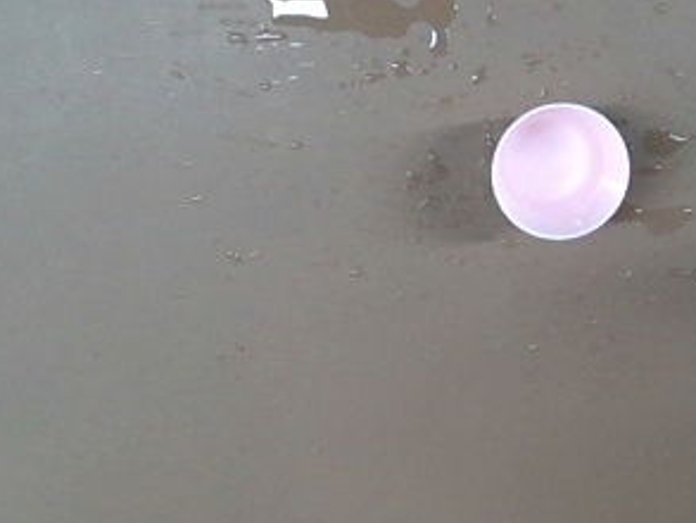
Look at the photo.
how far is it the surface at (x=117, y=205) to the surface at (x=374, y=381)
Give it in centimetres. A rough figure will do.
21 centimeters
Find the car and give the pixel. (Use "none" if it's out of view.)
none
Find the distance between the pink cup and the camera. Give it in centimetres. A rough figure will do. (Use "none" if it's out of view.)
55 centimeters
